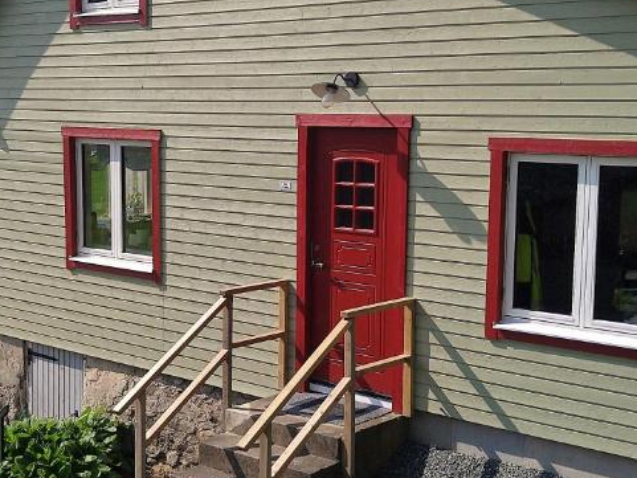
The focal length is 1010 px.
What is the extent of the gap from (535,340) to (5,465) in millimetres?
5309

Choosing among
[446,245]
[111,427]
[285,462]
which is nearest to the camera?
[285,462]

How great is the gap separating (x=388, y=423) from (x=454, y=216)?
189cm

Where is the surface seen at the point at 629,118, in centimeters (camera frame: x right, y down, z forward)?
(233, -91, 782)

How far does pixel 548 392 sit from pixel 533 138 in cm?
207

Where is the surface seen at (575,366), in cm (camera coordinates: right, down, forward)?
(204, 101, 826)

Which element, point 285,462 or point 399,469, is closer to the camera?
point 285,462

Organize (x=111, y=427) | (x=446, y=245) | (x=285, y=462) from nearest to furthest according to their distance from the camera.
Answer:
(x=285, y=462) < (x=446, y=245) < (x=111, y=427)

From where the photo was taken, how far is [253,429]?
24.0 feet

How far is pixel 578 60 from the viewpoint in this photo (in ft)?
26.3

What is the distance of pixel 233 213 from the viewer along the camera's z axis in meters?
10.3

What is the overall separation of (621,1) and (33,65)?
7.14m

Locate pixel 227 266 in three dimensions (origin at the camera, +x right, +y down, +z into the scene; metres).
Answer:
(-0.95, 0.29, 10.48)

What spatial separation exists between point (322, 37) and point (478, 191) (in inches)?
84.4

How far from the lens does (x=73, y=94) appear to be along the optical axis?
1166cm

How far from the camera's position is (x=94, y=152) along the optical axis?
11.7 metres

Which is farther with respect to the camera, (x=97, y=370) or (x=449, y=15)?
(x=97, y=370)

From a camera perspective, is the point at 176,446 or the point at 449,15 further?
the point at 176,446

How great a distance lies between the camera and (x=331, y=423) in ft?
29.6

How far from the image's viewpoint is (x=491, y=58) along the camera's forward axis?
844cm

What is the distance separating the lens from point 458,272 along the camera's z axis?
28.9 feet

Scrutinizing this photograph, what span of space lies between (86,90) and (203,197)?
2.16m

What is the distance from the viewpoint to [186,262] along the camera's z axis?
10828 millimetres
